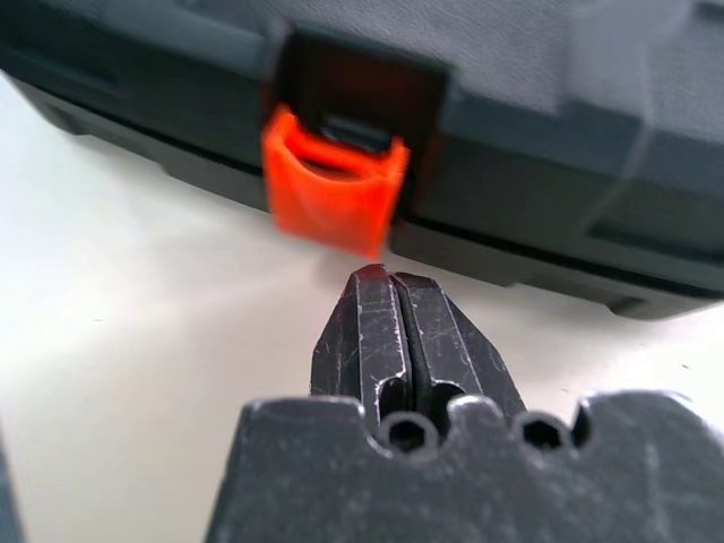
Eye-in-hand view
Input: Need to know if pixel 195,322 is further from the camera than pixel 476,363.
Output: yes
Input: Between pixel 195,322 and pixel 128,345, what's the distance (centimetres)?
Output: 1.9 centimetres
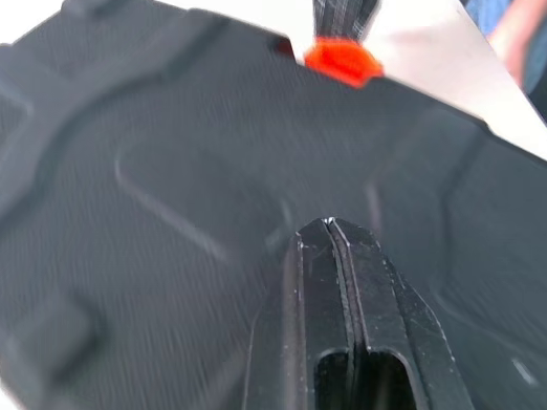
Input: Need to know if pixel 474,176 is further from the camera than pixel 28,52.
Output: no
Input: Between pixel 28,52 and pixel 97,56, what's the distance (centimetres)?
Output: 3.3 centimetres
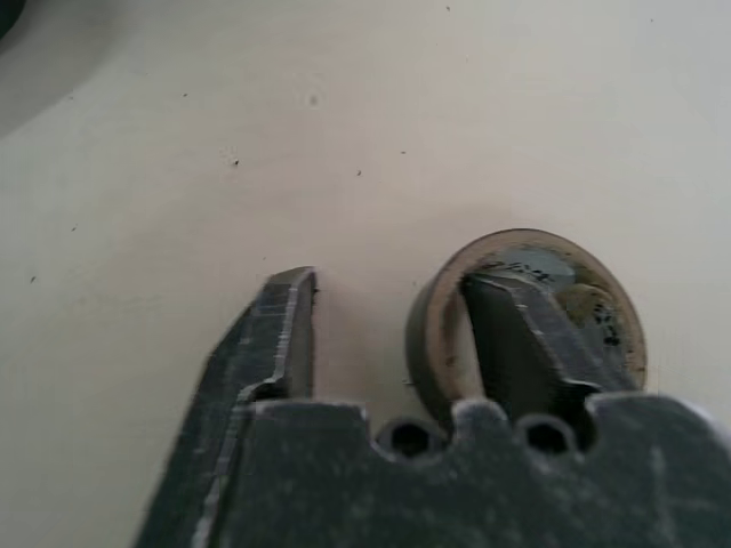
Input: Need to know if pixel 56,412 is further from the camera than pixel 302,212.
Output: no
Input: Between pixel 302,212 and pixel 202,297, what's the distance (centimetres)?
Output: 3.2 centimetres
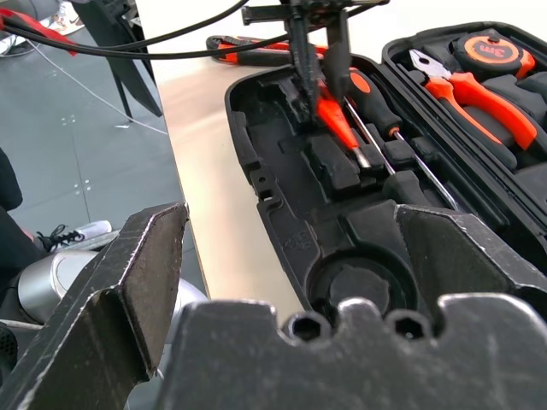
Input: Need to know if pixel 349,207 is further from the camera than pixel 445,383.
Output: yes
Input: Between pixel 178,163 and pixel 445,383, what's the distance (centimetres)?
Output: 27.0 centimetres
